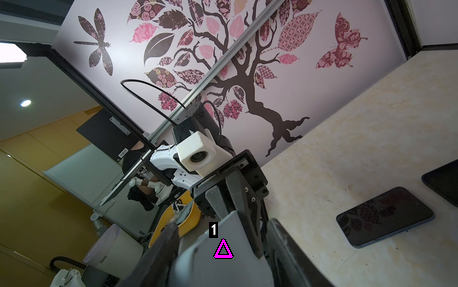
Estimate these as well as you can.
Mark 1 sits 1.2 cm from the gripper's fingertips.
